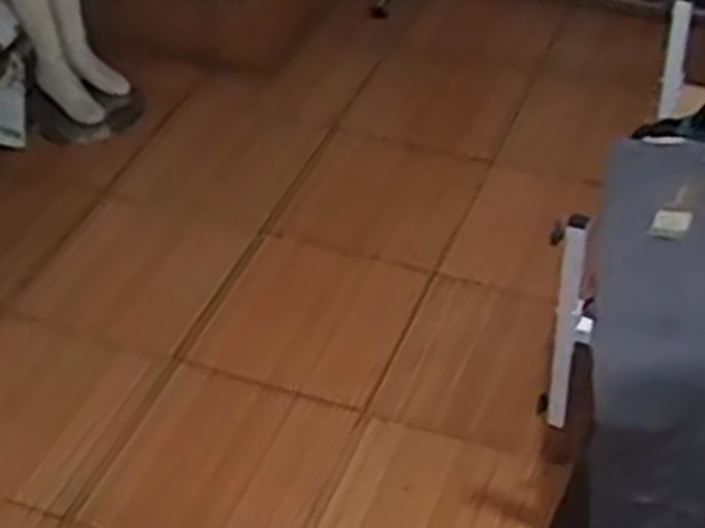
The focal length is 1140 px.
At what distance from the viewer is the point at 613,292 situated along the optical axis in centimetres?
160.5

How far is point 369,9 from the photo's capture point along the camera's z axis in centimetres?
291.5

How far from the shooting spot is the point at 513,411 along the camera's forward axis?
6.661 feet

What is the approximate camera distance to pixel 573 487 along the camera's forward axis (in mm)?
1750

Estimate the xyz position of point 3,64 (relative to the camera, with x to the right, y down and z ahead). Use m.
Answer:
(-0.771, -0.439, 2.581)

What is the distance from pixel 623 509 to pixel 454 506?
0.37 meters

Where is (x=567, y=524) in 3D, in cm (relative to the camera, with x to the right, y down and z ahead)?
(33.6, 40.6, 175.3)

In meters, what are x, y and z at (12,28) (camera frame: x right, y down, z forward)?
(-0.759, -0.525, 2.611)

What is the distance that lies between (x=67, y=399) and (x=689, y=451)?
1127 millimetres

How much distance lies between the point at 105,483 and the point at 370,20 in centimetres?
145.9

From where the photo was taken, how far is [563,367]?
1.60 metres

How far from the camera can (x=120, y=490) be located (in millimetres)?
1944

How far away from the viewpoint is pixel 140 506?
1919 mm

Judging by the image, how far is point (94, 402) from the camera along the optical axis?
207.8 centimetres

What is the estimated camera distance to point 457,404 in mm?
2059
